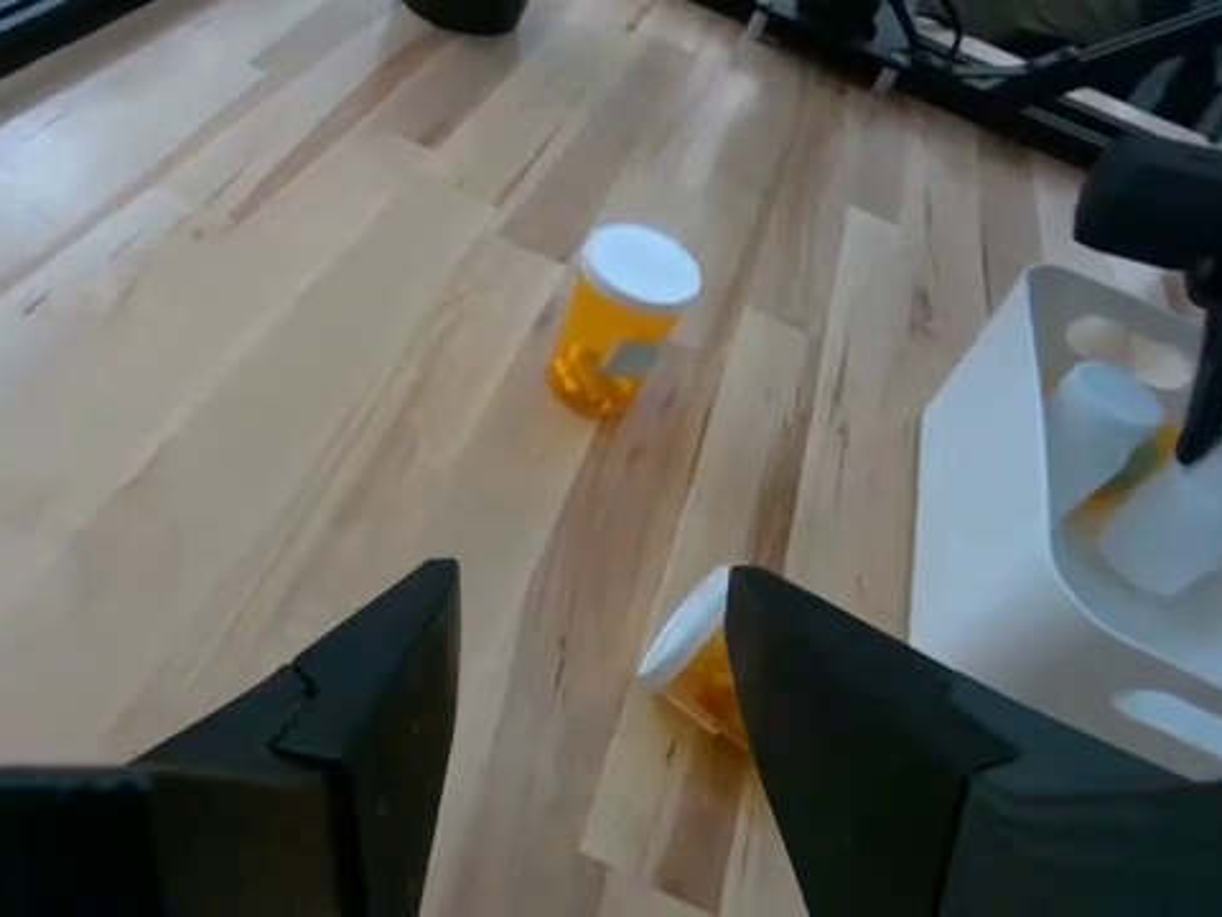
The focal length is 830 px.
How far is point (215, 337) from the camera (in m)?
0.318
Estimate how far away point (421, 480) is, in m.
0.301
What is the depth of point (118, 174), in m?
0.362
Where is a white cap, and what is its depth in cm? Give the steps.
Pixel: (640, 268)
Endpoints: (586, 245), (697, 289)
Size in pixels = sqrt((697 - 586)^2 + (289 - 245)^2) = 119 px
True size ≈ 4.4 cm
Distance = focal length * true size / size in pixels = 830 * 4.4 / 119 = 30.7 cm
